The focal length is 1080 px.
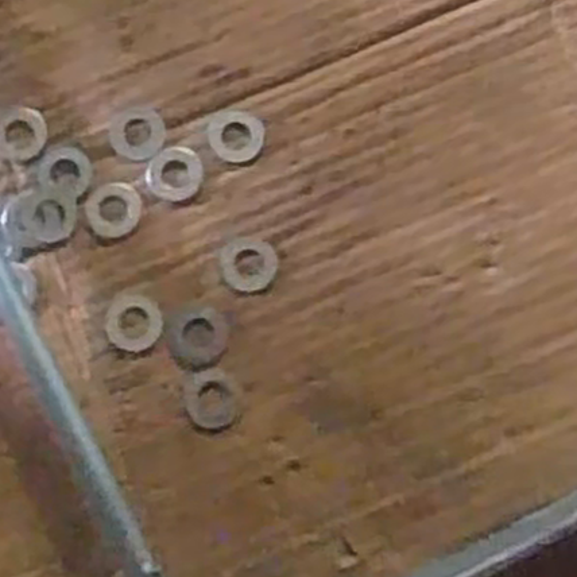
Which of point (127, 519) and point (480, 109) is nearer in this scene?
point (127, 519)

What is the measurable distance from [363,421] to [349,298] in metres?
0.052

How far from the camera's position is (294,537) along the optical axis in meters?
0.457

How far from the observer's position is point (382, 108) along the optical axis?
1.589 ft

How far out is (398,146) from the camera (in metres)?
0.482

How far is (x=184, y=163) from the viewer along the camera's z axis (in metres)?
0.477

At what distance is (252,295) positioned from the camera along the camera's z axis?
0.471 meters

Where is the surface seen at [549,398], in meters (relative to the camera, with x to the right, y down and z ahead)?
(0.110, 0.045, 0.467)

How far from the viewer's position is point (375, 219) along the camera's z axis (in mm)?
477

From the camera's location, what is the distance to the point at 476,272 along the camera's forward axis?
1.557 ft

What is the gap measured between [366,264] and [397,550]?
11.9 centimetres

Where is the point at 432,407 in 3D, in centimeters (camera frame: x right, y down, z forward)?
(6.0, 4.9, 46.5)

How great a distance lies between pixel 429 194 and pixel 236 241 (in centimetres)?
8.8

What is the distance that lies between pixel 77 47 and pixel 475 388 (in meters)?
0.233

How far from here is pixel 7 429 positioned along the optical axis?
1.506ft

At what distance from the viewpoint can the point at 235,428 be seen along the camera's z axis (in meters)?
0.462

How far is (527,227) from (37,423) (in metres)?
0.228

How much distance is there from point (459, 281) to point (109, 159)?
0.163 meters

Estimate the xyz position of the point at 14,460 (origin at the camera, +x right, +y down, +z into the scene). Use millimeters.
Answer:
(-116, 72, 457)
